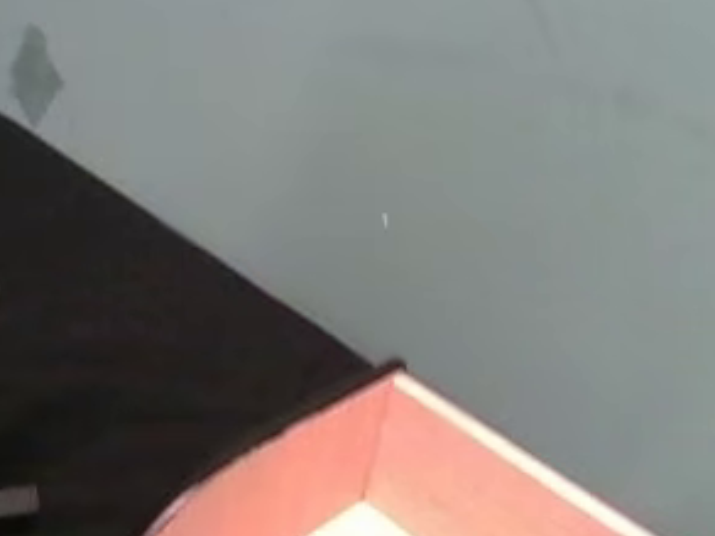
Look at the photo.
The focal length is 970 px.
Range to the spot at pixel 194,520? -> Roughly 25.3 centimeters.
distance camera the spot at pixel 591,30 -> Roughly 40.6 centimeters.
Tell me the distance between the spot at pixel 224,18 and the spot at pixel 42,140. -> Roughly 24.2 centimeters.
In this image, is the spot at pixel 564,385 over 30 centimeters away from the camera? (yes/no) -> Yes.
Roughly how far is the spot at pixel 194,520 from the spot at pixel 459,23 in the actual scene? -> Roughly 27.3 centimeters.
